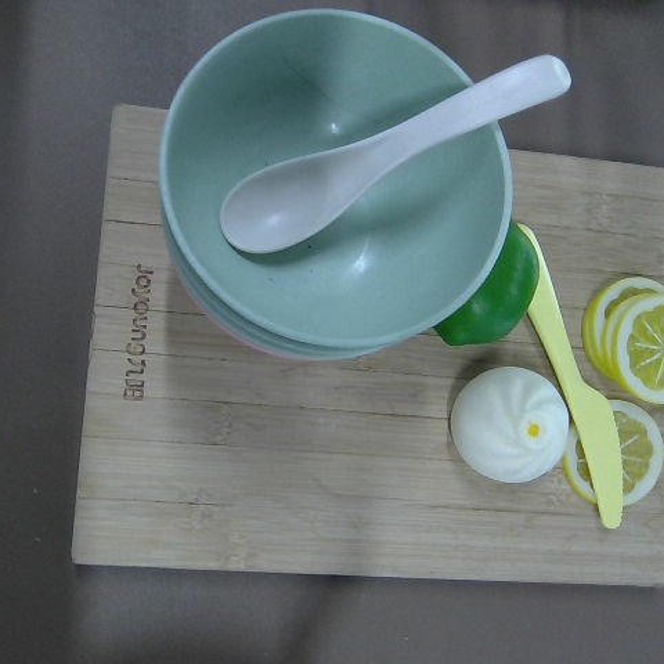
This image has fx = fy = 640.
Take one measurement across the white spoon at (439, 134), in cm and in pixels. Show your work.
True span ≈ 15.0 cm
Endpoints: (223, 231), (569, 77)
Apparent span = √((569 - 223)² + (231 - 77)²) = 379 px
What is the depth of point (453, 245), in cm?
27.0
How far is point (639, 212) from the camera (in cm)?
37.4
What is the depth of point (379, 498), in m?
0.346
